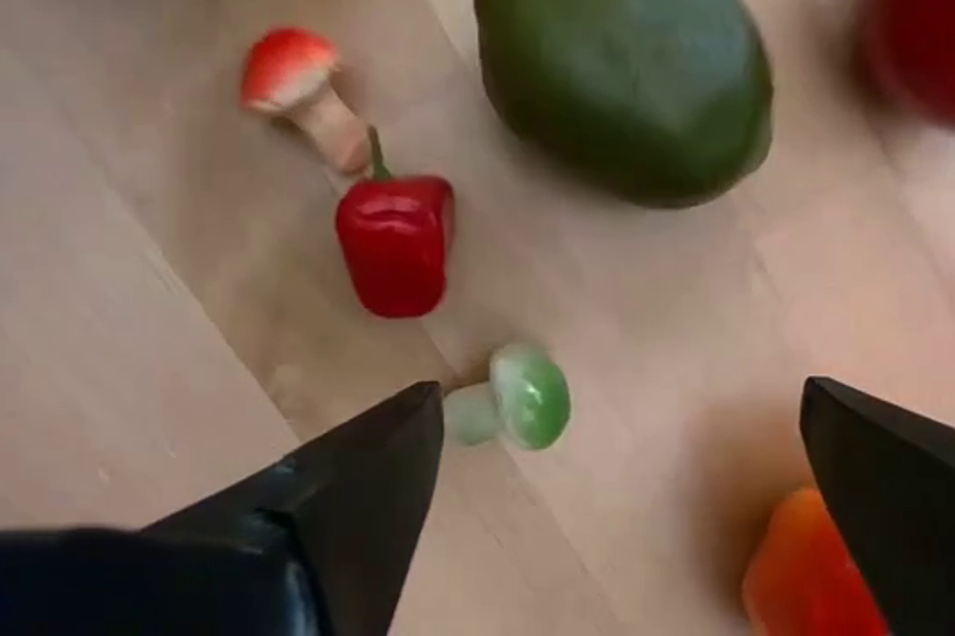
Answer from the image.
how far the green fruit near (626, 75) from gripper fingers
6.9 centimetres
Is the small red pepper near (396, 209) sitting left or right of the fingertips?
left
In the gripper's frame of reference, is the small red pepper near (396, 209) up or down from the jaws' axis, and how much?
3.1 centimetres up
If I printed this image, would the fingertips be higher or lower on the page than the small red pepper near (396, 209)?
lower
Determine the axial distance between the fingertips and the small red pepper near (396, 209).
4.1 centimetres
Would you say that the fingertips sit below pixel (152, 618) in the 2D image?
no
